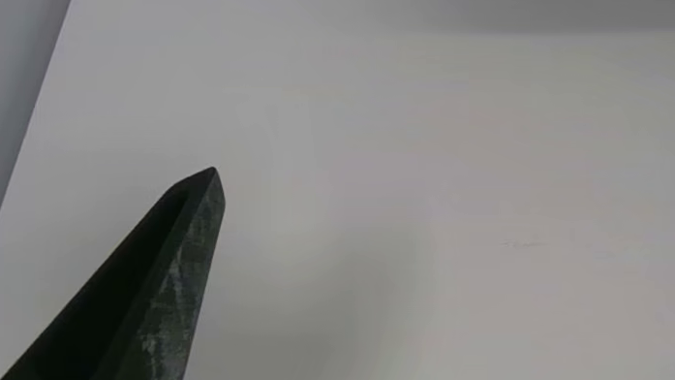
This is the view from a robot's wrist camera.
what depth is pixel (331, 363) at 0.284 metres.
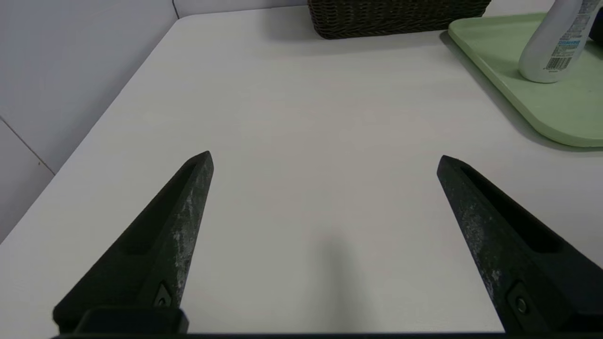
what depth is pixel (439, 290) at 0.173 metres.
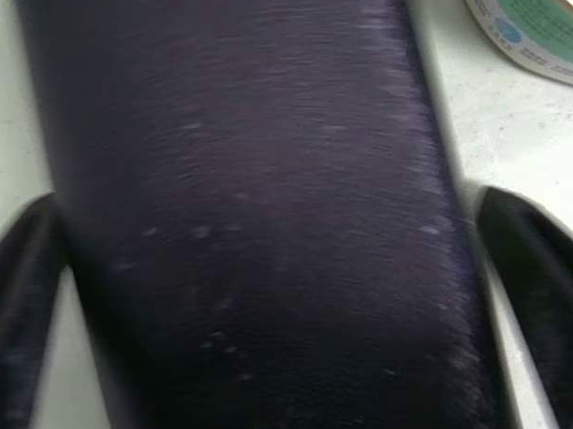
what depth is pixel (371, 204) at 0.104 metres.
